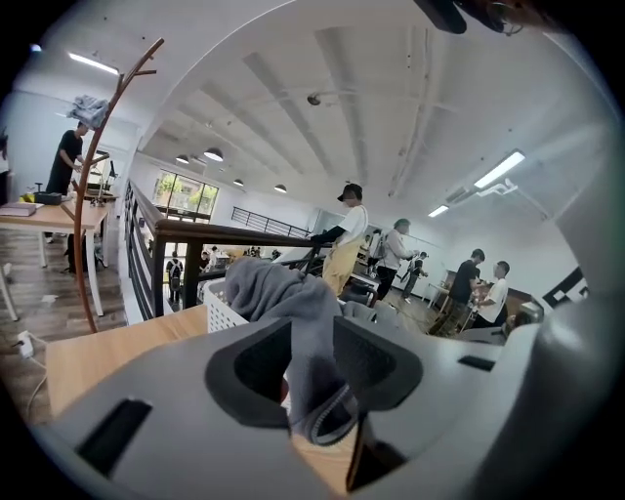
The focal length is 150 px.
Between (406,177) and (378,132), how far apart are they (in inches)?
65.90

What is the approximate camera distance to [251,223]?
6.471 metres

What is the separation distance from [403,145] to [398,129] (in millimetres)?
444

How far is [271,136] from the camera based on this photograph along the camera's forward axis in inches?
148.45

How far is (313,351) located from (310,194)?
21.083ft

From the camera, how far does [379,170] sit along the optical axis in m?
3.986

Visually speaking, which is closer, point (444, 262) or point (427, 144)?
point (427, 144)

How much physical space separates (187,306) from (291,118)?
4095 millimetres

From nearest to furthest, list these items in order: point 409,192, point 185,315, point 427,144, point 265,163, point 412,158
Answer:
point 185,315 < point 427,144 < point 412,158 < point 409,192 < point 265,163

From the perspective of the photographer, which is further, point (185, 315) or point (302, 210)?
point (302, 210)

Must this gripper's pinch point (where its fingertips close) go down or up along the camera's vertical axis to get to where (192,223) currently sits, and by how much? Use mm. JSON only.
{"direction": "up", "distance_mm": 146}

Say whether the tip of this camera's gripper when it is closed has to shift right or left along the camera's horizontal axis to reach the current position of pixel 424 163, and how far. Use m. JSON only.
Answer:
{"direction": "right", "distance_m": 2.642}

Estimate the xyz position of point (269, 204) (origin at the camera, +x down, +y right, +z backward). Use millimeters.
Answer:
(-1908, -1914, -6387)

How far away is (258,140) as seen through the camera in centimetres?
390.3

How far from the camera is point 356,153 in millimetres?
3561

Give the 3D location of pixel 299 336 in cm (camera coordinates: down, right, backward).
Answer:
(12.6, -1.7, -18.7)

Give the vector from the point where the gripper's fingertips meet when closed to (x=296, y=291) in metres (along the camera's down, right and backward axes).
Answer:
(0.022, -0.033, -0.130)

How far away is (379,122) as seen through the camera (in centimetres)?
222.6

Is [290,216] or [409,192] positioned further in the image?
[290,216]

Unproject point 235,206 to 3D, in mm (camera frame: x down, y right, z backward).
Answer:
(-1921, -3607, -6464)

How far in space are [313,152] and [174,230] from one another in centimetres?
493.9

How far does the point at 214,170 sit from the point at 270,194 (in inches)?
103.63

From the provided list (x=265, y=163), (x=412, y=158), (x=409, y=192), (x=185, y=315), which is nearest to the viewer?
(x=185, y=315)

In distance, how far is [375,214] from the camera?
5.419m

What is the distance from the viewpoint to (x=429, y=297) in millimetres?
4830

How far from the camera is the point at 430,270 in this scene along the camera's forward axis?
15.760 ft

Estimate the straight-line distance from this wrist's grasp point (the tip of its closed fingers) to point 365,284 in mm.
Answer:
632
